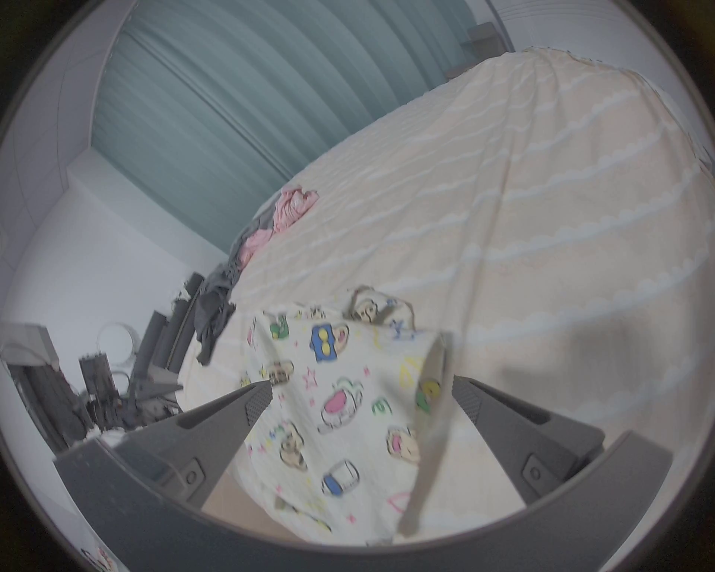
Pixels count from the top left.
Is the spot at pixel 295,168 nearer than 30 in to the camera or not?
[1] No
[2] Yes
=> [1]
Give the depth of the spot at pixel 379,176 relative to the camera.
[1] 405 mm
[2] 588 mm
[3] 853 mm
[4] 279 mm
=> [1]
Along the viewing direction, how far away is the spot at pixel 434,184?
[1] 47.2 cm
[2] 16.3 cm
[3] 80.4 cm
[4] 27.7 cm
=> [4]
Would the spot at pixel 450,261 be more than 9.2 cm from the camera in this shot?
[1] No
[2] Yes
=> [2]
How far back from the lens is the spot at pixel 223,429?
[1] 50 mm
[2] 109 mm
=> [1]
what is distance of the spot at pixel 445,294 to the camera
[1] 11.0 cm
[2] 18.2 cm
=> [2]
